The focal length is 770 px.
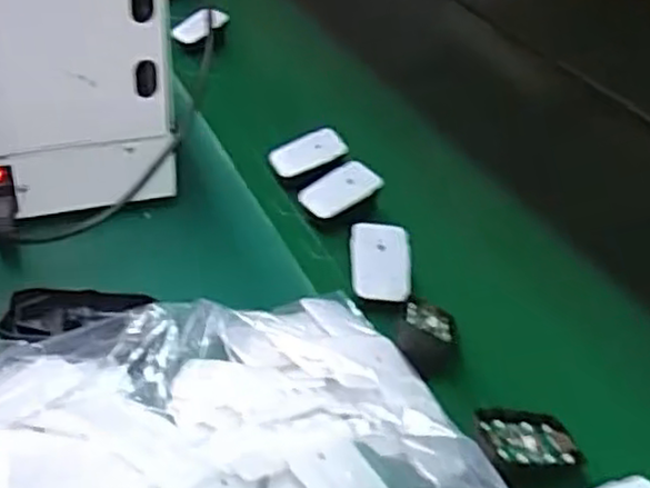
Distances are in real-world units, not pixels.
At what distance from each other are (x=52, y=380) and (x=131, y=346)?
0.186 ft

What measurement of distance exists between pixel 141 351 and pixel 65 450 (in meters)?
0.085

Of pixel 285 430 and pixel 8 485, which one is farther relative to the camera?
pixel 285 430

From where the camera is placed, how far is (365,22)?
5.985ft

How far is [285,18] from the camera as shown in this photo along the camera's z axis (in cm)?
100.1

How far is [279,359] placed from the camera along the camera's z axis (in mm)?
514

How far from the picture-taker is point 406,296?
2.021 feet

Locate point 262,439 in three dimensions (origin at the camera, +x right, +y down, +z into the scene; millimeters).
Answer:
(-41, 121, 483)

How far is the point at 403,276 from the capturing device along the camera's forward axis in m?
0.628

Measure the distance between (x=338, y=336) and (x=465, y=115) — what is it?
131.9 centimetres

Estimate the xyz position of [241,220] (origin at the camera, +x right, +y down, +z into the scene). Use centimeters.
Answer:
(-7.9, -2.1, 70.3)

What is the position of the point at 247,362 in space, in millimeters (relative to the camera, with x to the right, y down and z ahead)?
(-54, 79, 518)

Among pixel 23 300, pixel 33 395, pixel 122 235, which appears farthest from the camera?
pixel 122 235

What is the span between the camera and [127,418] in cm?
48.1

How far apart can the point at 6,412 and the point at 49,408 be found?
0.085ft

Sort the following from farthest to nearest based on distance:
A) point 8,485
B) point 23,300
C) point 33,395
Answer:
point 23,300 → point 33,395 → point 8,485

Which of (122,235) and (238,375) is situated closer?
(238,375)

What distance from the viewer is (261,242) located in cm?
69.8

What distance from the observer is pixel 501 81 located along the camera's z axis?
171.3 centimetres

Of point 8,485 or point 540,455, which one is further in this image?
point 540,455

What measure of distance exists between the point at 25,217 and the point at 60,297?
4.89 inches

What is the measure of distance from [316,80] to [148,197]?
40.6cm

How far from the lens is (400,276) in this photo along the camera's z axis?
62.9cm
